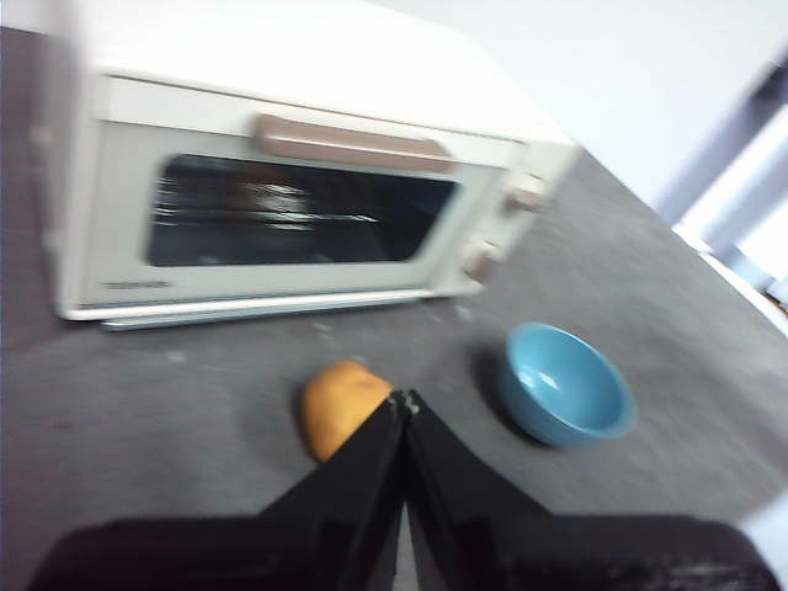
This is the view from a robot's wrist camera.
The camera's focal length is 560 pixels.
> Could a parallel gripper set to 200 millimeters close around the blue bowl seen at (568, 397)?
Yes
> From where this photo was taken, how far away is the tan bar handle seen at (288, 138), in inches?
11.9 inches from the camera.
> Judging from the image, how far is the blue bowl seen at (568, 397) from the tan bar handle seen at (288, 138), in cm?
Somewhere around 36.4 centimeters.
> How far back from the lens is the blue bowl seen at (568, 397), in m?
I'd say 0.531 meters.
